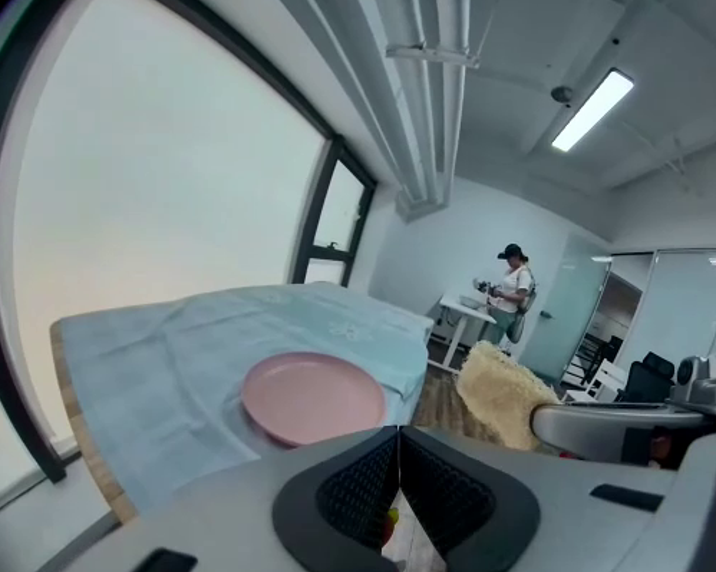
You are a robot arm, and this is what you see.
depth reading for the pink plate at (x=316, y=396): 0.36 m
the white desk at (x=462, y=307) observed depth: 1.92 m
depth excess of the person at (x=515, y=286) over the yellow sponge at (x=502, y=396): 1.54 m
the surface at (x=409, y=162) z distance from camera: 1.86 m
